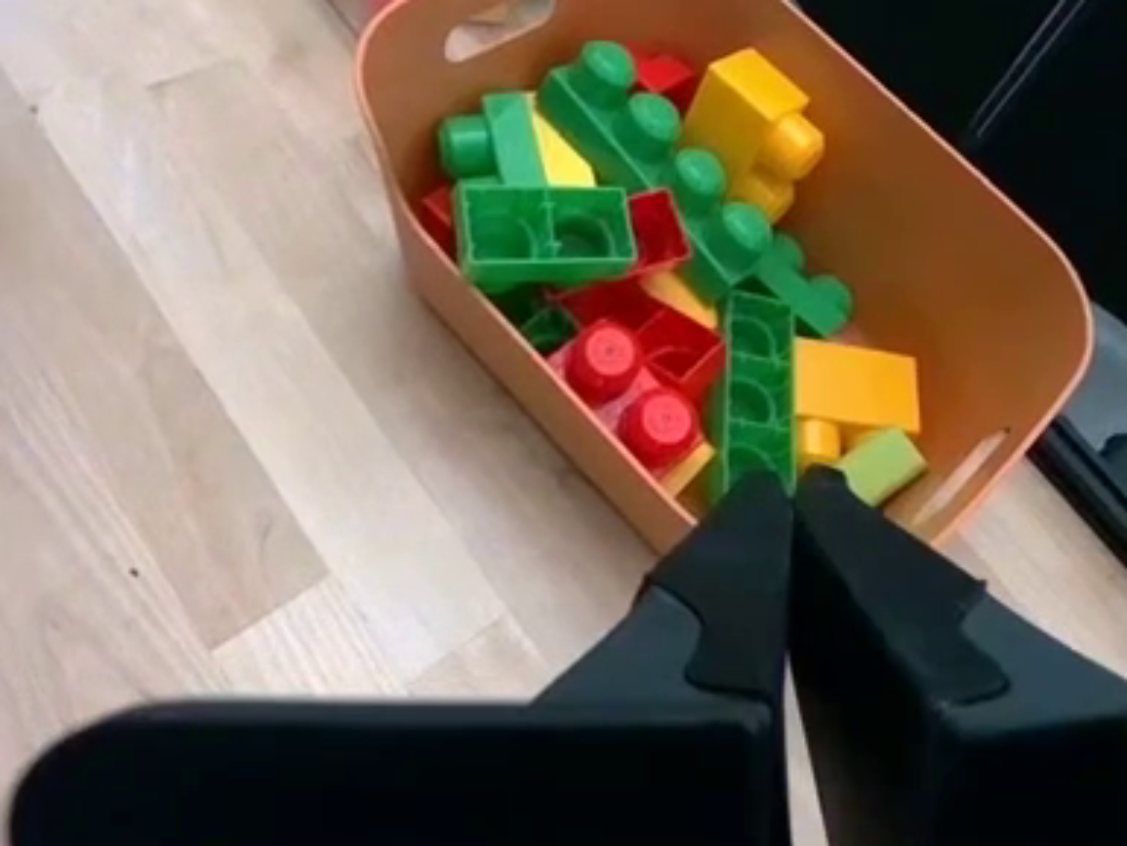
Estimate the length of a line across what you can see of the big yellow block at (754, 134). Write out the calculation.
Actual size: about 6.1 cm
Endpoints: (699, 86), (803, 176)
Size in pixels = sqrt((803 - 699)^2 + (176 - 86)^2) = 138 px
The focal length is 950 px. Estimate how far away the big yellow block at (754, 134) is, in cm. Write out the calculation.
Depth = focal length * actual size / size in pixels = 950 * 6.1 / 138 = 42.0 cm
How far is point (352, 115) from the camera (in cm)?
46.7
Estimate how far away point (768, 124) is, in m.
0.410
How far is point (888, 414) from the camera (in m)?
0.427
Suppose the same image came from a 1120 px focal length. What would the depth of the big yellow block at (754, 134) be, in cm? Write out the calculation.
Depth = focal length * actual size / size in pixels = 1120 * 6.1 / 138 = 49.5 cm
